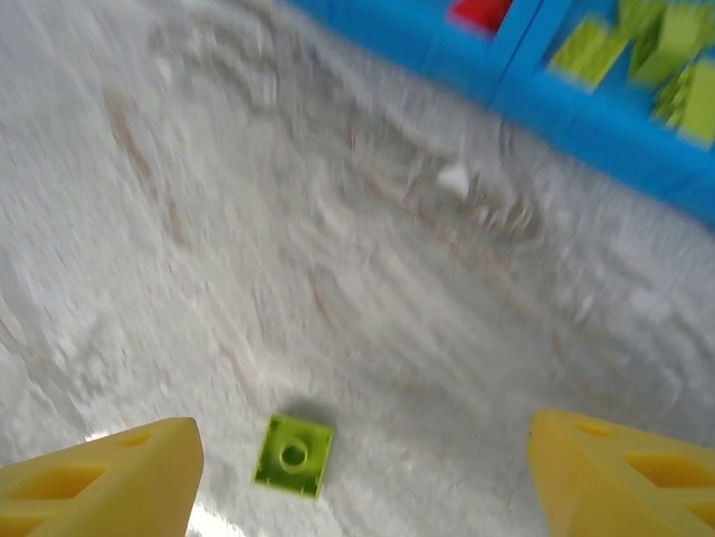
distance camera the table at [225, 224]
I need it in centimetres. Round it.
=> 26 centimetres
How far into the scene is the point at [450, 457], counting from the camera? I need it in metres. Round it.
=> 0.22 metres
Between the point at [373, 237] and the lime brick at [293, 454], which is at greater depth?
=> the point at [373, 237]
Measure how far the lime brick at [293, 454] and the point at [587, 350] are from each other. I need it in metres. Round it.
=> 0.17 metres
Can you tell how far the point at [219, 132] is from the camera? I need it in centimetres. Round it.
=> 27 centimetres
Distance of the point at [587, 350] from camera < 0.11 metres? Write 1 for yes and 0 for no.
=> 0
